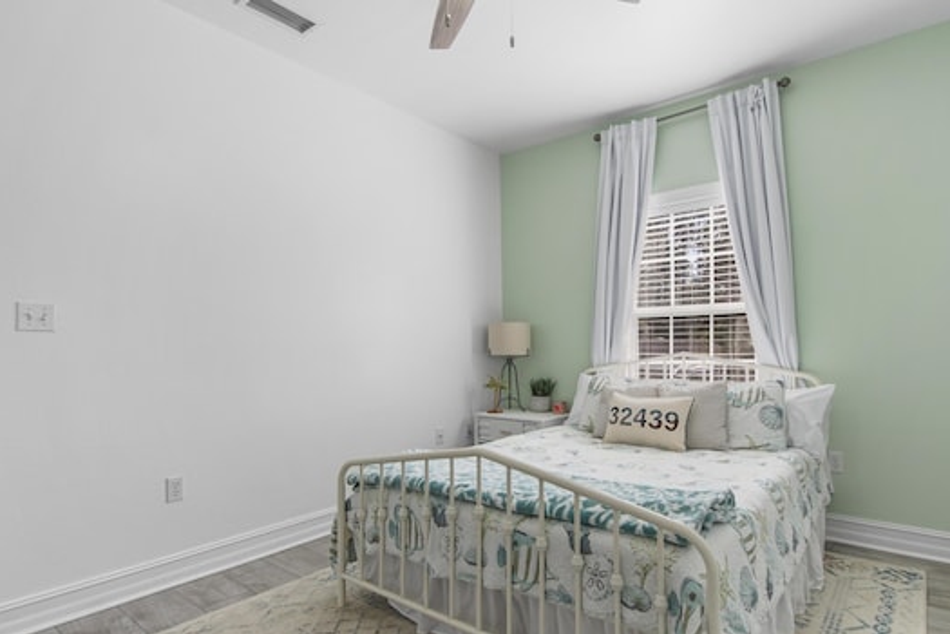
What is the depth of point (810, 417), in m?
2.854
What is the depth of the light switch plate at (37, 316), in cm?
227.1
